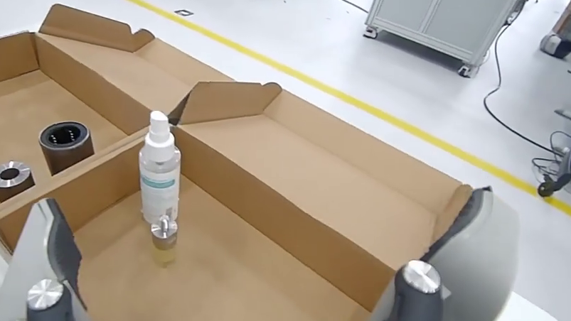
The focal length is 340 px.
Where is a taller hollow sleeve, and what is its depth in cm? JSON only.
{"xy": [66, 144], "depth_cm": 35.8}
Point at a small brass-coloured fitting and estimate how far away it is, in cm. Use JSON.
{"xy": [163, 241], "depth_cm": 34.0}
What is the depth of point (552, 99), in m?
2.570
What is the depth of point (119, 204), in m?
0.400
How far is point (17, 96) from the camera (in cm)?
51.4
